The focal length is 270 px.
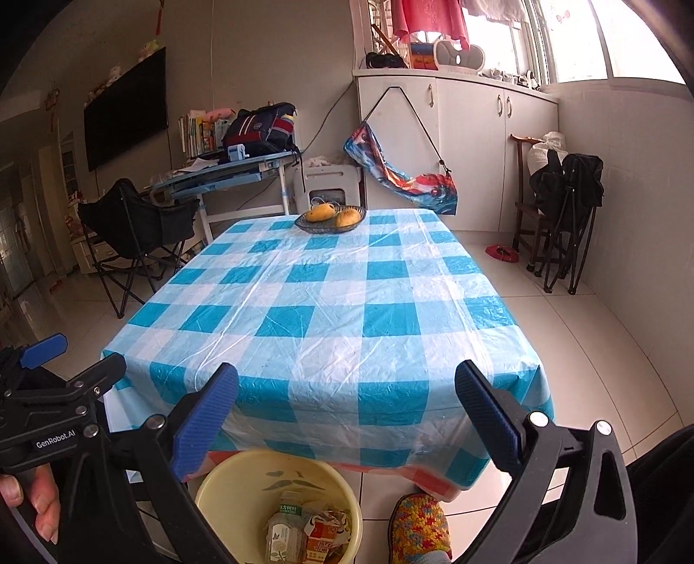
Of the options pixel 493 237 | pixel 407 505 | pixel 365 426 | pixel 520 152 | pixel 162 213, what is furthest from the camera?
pixel 493 237

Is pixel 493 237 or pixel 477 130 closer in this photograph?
pixel 477 130

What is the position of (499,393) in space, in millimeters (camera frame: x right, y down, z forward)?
(54, 36, 78)

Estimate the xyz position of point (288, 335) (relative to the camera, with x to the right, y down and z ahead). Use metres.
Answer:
(-0.055, 0.041, 0.248)

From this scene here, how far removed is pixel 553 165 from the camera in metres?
0.783

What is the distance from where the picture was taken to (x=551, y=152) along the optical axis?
2.551ft

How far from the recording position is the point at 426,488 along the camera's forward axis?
0.298m

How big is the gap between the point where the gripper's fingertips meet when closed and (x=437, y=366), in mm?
96

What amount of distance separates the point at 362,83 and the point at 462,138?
56.2 centimetres

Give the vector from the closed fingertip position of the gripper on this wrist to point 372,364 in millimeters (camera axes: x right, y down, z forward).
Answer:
(19, 20, 75)

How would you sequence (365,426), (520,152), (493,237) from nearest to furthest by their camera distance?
(365,426) < (520,152) < (493,237)

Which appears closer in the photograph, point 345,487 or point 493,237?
point 345,487

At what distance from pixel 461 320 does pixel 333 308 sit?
0.430ft

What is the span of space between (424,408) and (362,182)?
4.212 feet

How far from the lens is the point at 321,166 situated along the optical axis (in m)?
1.236

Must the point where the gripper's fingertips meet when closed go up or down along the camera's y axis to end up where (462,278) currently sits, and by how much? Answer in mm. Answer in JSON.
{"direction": "up", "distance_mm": 53}

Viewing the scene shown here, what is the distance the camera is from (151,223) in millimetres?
858

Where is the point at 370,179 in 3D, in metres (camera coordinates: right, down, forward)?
(0.120, -0.563, 1.260)

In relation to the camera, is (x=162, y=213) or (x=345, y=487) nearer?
(x=345, y=487)

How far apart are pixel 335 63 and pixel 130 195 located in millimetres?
1256

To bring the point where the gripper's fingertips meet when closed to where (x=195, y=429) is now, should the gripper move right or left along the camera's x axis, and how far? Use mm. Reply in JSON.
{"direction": "left", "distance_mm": 51}

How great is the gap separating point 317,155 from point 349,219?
3.776ft

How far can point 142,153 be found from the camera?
4.535 ft

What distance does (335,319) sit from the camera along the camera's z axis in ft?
0.864

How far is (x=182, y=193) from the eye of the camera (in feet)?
3.729

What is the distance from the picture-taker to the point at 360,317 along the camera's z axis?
262mm

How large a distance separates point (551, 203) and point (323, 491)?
121.3cm
